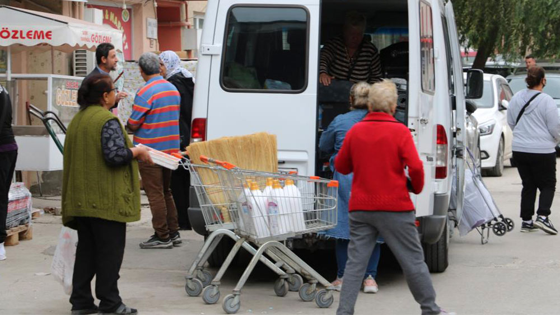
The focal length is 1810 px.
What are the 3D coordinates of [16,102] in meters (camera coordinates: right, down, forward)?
(-3.27, -0.68, 22.44)

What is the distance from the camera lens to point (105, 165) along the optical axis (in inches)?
460

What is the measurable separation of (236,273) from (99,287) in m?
3.60

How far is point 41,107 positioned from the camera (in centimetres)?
2533

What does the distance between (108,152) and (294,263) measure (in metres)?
2.08

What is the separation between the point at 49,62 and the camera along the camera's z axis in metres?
27.8

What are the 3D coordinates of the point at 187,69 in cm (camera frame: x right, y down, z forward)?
(-125, -120, 2455)

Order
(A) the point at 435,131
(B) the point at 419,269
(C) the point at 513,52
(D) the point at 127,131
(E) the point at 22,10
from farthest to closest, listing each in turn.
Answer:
(C) the point at 513,52
(E) the point at 22,10
(D) the point at 127,131
(A) the point at 435,131
(B) the point at 419,269

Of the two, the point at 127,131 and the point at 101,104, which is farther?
the point at 127,131

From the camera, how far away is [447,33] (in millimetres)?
17297

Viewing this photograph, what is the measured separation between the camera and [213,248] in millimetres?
13305

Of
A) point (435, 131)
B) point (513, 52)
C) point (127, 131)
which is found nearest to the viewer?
point (435, 131)

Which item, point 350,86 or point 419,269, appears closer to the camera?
point 419,269

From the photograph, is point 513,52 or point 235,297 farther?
point 513,52

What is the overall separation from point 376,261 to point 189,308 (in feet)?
5.75

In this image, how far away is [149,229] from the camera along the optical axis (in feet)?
68.2

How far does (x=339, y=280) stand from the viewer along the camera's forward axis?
13.9 m

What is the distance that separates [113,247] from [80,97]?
1.01 m

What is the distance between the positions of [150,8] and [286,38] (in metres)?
22.1

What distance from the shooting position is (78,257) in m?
12.2

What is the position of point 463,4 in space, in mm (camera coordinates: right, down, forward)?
(4881, -4083, 48094)

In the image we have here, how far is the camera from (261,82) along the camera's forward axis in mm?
14023

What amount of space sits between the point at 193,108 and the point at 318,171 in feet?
3.76
